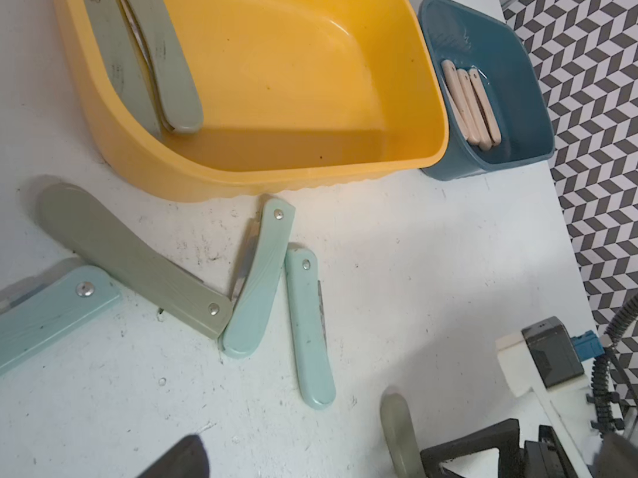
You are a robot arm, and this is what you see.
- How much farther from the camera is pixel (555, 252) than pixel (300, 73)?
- Approx. 234 mm
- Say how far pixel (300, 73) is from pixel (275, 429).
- Approx. 244 mm
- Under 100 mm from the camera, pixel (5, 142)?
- No
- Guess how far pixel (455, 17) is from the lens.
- Approx. 393 mm
